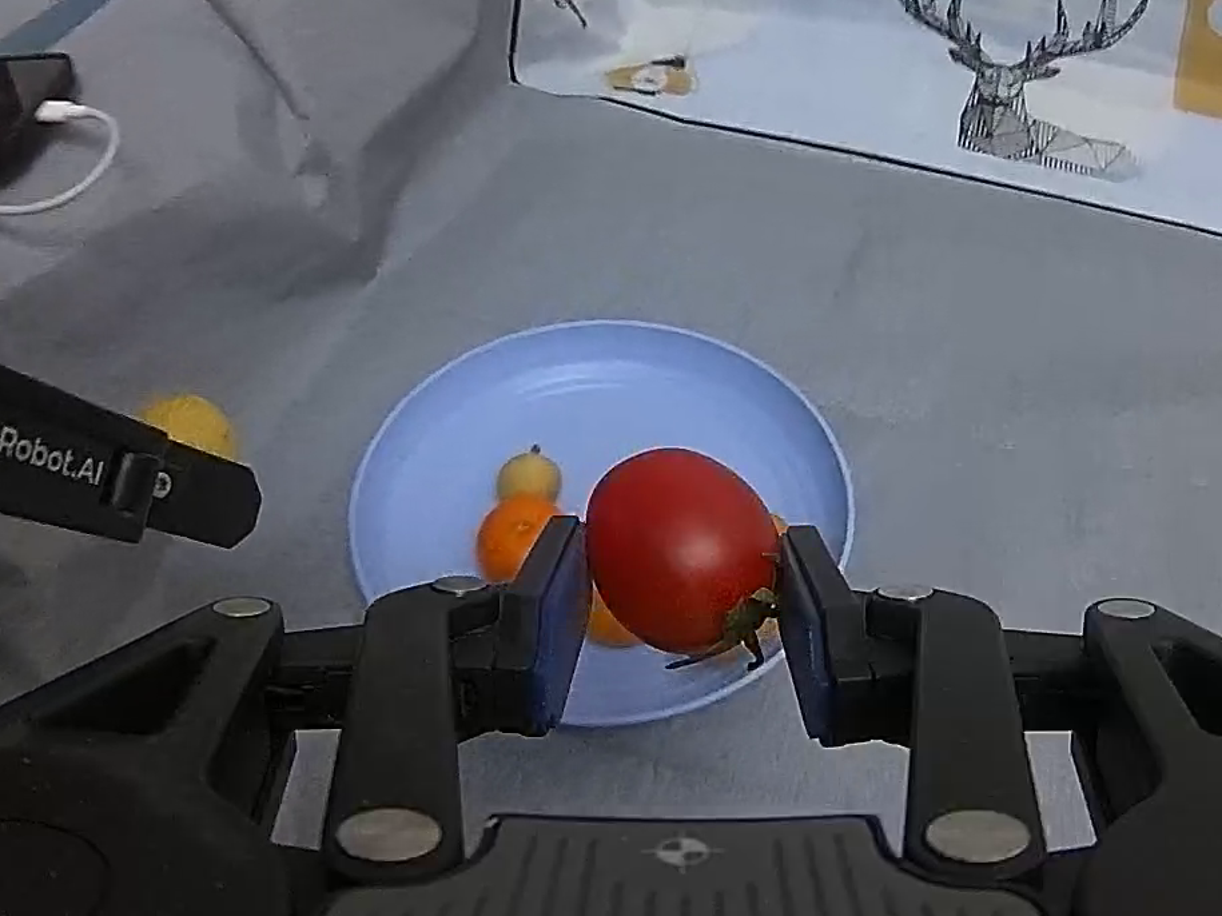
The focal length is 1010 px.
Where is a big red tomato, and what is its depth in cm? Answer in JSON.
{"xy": [683, 548], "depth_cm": 12.9}
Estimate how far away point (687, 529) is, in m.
0.130
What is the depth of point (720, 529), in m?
0.131
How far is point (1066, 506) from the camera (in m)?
0.401
